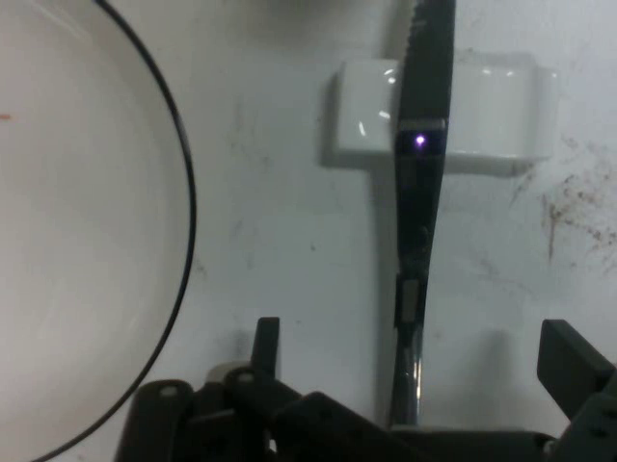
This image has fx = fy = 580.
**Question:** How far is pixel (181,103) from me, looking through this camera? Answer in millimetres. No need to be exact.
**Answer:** 227 millimetres

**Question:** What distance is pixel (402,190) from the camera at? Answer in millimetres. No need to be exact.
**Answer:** 207 millimetres

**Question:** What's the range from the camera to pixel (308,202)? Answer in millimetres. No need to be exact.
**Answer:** 226 millimetres

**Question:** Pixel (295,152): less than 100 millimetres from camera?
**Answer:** no

